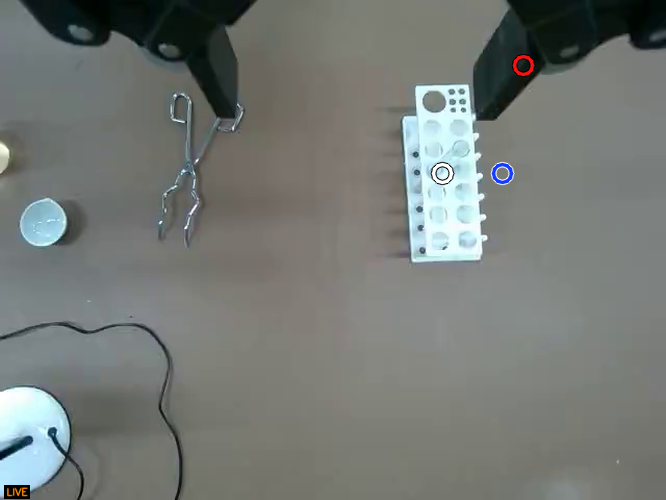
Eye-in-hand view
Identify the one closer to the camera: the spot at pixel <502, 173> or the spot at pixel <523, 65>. The spot at pixel <523, 65>
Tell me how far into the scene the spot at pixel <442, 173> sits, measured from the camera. 19.9 inches
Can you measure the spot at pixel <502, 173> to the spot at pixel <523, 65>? 21.4 inches
